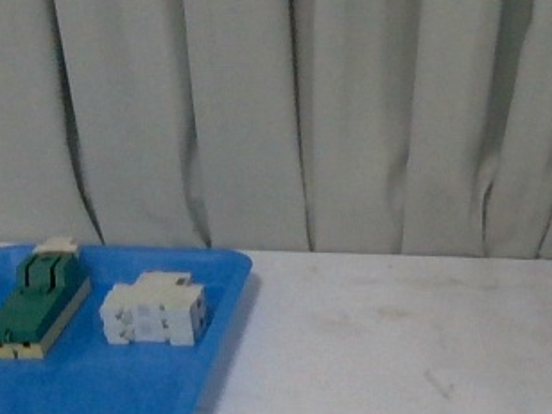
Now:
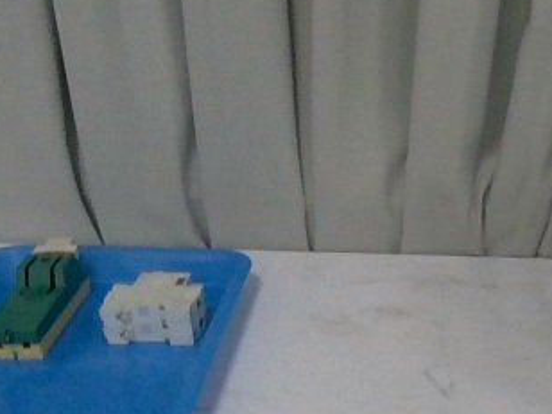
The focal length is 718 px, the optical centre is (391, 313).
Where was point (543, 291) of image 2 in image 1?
[544, 292]
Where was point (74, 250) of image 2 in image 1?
[74, 249]
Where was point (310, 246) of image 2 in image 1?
[311, 246]
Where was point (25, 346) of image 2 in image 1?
[26, 346]
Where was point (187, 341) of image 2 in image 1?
[187, 341]
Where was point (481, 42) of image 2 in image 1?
[483, 43]
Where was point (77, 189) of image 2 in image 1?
[78, 188]
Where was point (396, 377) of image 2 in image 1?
[397, 378]
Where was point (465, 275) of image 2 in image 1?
[465, 276]
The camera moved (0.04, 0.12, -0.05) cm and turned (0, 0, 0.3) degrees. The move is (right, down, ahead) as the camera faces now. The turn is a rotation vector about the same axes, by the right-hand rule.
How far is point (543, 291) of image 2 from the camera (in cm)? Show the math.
In image 1: (544, 292)
Lens distortion: small
Without the rotation = (544, 292) rotated by (0, 0, -0.3) degrees = (544, 291)
Shift in x = 544 - 543 = 1 px, too small to triangulate
Depth ~ 70.2 cm
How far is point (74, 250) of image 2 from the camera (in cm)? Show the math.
In image 1: (74, 249)
Lens distortion: small
Without the rotation = (74, 249) rotated by (0, 0, -0.3) degrees = (74, 251)
Shift in y = 251 - 250 = 1 px, too small to triangulate
Depth ~ 63.7 cm
